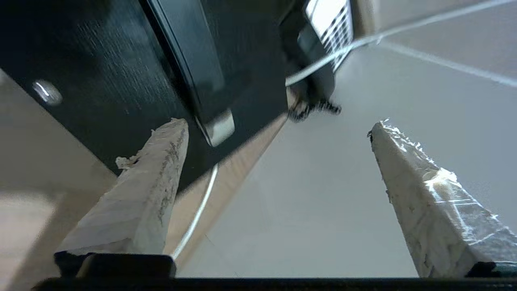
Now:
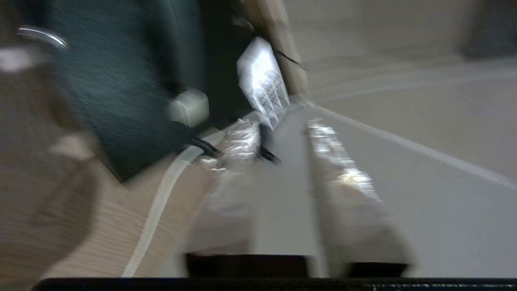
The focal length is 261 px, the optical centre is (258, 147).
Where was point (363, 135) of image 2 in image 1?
[452, 71]
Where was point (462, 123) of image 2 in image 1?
out of view
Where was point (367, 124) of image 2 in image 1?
[461, 57]
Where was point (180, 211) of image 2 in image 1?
[238, 159]
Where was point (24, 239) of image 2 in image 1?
[103, 186]
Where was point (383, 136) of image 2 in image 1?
[482, 71]
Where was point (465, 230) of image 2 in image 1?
out of view
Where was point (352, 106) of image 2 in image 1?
[444, 34]
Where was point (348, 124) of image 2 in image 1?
[432, 58]
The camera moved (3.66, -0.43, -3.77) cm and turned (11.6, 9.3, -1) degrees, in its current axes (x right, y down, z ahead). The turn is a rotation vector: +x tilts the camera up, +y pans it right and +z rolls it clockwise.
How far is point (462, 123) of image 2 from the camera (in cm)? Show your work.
Same point in image 1: out of view, so can't triangulate
Depth ≈ 36.8 cm
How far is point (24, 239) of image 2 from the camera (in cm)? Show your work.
Same point in image 1: (103, 186)
Lens distortion: small
Without the rotation = (103, 186) rotated by (-11.6, -9.3, 1) degrees = (26, 248)
Shift in y = 248 - 239 = 9 px, too small to triangulate
Depth ≈ 33.8 cm
